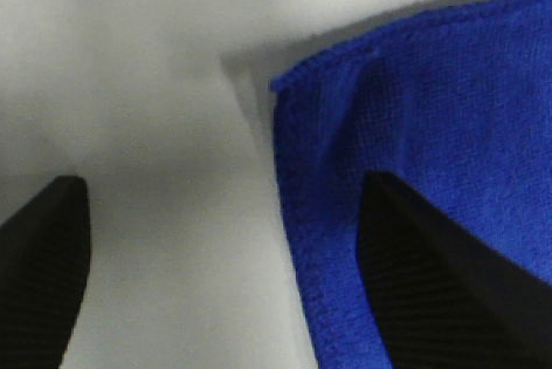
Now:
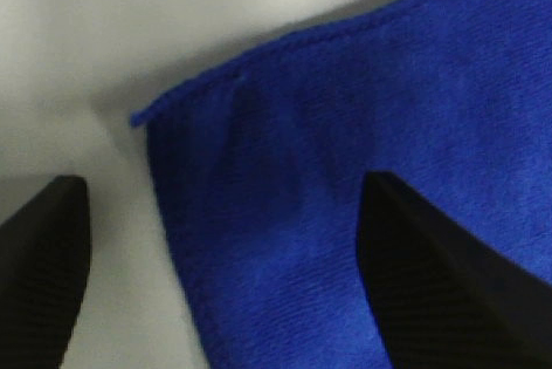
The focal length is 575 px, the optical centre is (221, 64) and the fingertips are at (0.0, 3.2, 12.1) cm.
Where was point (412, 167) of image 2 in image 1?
[523, 156]
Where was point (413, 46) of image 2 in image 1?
[540, 34]
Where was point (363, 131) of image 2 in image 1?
[480, 117]
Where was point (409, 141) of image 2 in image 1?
[523, 130]
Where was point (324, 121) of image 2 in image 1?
[444, 103]
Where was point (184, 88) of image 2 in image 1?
[320, 57]
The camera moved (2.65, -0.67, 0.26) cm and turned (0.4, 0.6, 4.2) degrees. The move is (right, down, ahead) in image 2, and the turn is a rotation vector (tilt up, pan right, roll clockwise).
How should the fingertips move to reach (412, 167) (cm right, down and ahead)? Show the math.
Match in image 1: (523, 156)
Lens distortion: small
Corrected for the turn = (523, 156) rotated by (-0.4, -0.6, -4.2) degrees = (522, 138)
Parallax in x = 522 − 412 = 110 px
Pixels from centre = 522 − 221 = 301 px
Depth = (focal length × move right − pixels from centre × move ahead) / parallax = (575 × 2.65 − 301 × 0.26) / 110 = (1523.75 − 78.26) / 110 = 1445.49 / 110 = 13.1 cm
Right of the camera = (x − centre x) × depth / focal length = (412 − 221) × 13.1 / 575 = 4.4 cm
Down from the camera = (y − centre y) × depth / focal length = (167 − 64) × 13.1 / 575 = 2.3 cm
From the fingertips = (right, down, depth) − fingertips = (4.4, 2.3, 13.1) − (0.0, 3.2, 12.1) = (4.4, -0.9, 1.0) cm
Between the fingers? maybe
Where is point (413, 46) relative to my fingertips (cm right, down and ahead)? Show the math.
Match in image 1: (540, 34)
Lens distortion: small
Corrected for the turn = (540, 34) rotated by (-0.4, -0.6, -4.2) degrees = (529, 15)
Parallax in x = 529 − 413 = 116 px
Pixels from centre = 529 − 221 = 308 px
Depth = (focal length × move right − pixels from centre × move ahead) / parallax = (575 × 2.65 − 308 × 0.26) / 116 = (1523.75 − 80.08) / 116 = 1443.67 / 116 = 12.4 cm
Right of the camera = (x − centre x) × depth / focal length = (413 − 221) × 12.4 / 575 = 4.1 cm
Down from the camera = (y − centre y) × depth / focal length = (46 − 64) × 12.4 / 575 = -0.4 cm
From the fingertips = (right, down, depth) − fingertips = (4.1, -0.4, 12.4) − (0.0, 3.2, 12.1) = (4.1, -3.6, 0.3) cm
Between the fingers? no
